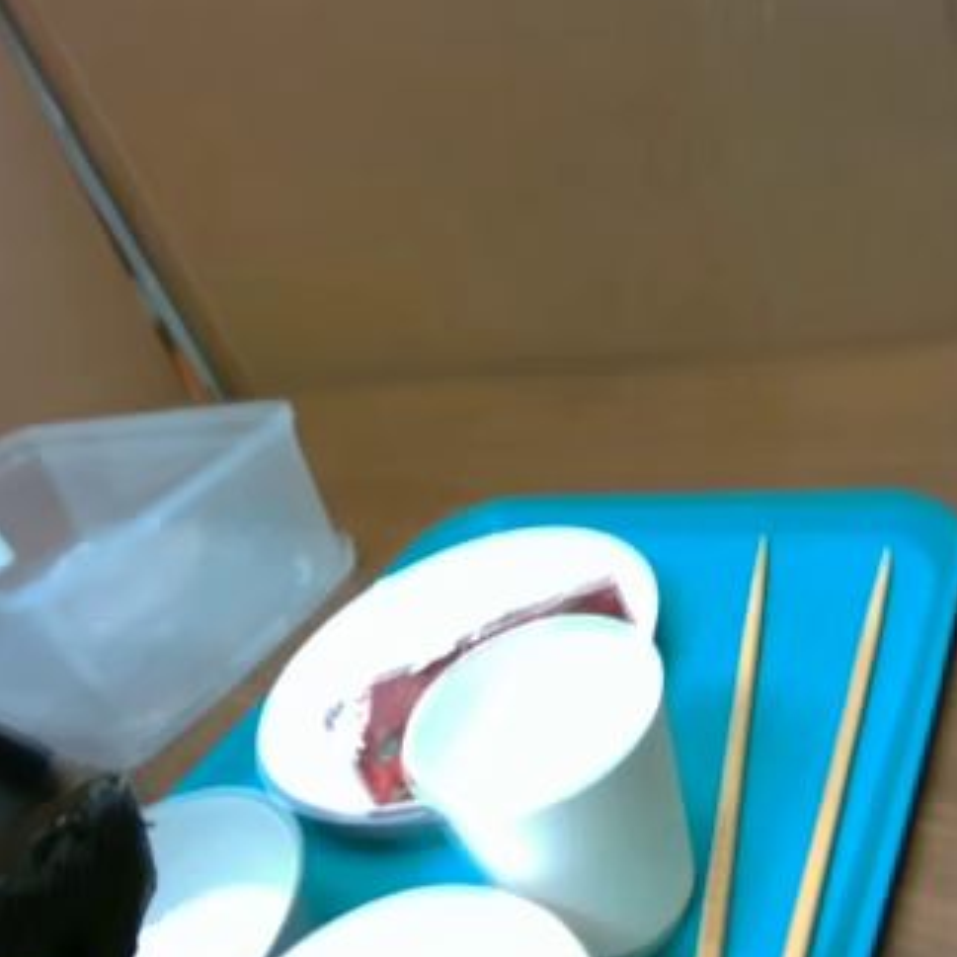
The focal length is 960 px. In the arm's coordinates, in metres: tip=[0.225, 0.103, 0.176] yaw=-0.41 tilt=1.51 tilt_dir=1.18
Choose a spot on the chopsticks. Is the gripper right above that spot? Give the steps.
Chopsticks: at (739, 724)
Where the gripper would land: below the image
Error right in the image ~ -0.003 m
Error up in the image ~ 0.205 m
Image right, in the arm's axes = (cos(yaw), sin(yaw)) = (cos(-0.41), sin(-0.41)) = (0.917, -0.399)
Image up, in the arm's axes = (-sin(yaw), cos(yaw)) = (0.399, 0.917)
Move = error right * image right + error up * image up = -0.003 * (0.917, -0.399) + 0.205 * (0.399, 0.917) = (0.079, 0.189) m
Target = tip + move = (0.225, 0.103) + (0.079, 0.189) = (0.304, 0.292) m
Distance to move = sqrt(0.079**2 + 0.189**2) = 0.205 m
Lined up (within 0.02 m)? 0.205 >= 0.02, so no
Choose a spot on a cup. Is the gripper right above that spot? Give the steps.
Cup: at (549, 765)
Where the gripper would land: below the image
Error right in the image ~ -0.051 m
Error up in the image ~ 0.135 m
Image right, in the arm's axes = (cos(yaw), sin(yaw)) = (cos(-0.41), sin(-0.41)) = (0.917, -0.399)
Image up, in the arm's axes = (-sin(yaw), cos(yaw)) = (0.399, 0.917)
Move = error right * image right + error up * image up = -0.051 * (0.917, -0.399) + 0.135 * (0.399, 0.917) = (0.007, 0.144) m
Target = tip + move = (0.225, 0.103) + (0.007, 0.144) = (0.232, 0.247) m
Distance to move = sqrt(0.007**2 + 0.144**2) = 0.144 m
Lined up (within 0.02 m)? 0.144 >= 0.02, so no
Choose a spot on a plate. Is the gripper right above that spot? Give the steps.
Plate: at (478, 591)
Where the gripper would land: below the image
Error right in the image ~ -0.122 m
Error up in the image ~ 0.335 m
Image right, in the arm's axes = (cos(yaw), sin(yaw)) = (cos(-0.41), sin(-0.41)) = (0.917, -0.399)
Image up, in the arm's axes = (-sin(yaw), cos(yaw)) = (0.399, 0.917)
Move = error right * image right + error up * image up = -0.122 * (0.917, -0.399) + 0.335 * (0.399, 0.917) = (0.022, 0.356) m
Target = tip + move = (0.225, 0.103) + (0.022, 0.356) = (0.247, 0.459) m
Distance to move = sqrt(0.022**2 + 0.356**2) = 0.357 m
Lined up (within 0.02 m)? 0.357 >= 0.02, so no
